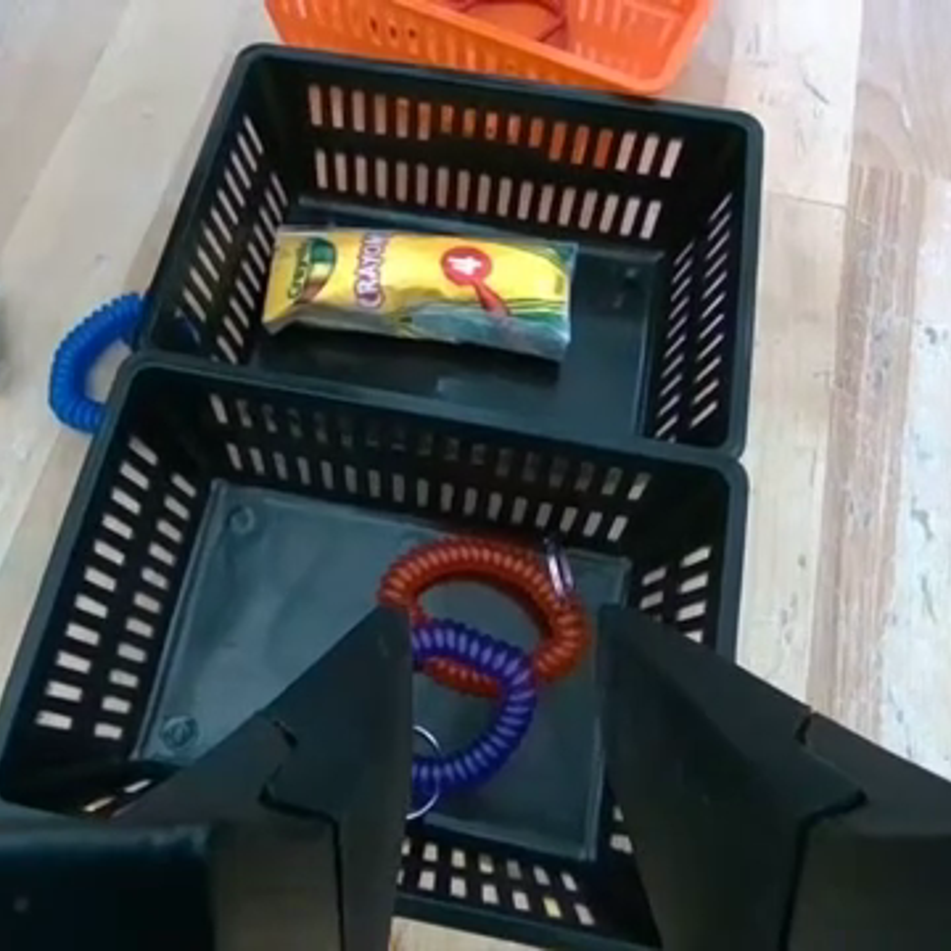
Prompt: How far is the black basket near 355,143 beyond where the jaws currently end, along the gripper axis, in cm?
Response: 19.6 cm.

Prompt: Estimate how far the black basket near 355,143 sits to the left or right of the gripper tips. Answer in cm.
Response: 3.1 cm to the left.

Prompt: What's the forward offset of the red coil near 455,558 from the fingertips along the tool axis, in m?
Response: 0.121 m.

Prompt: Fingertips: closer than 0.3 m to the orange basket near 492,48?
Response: Yes.

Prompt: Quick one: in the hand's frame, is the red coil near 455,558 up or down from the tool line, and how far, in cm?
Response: 4.6 cm down.

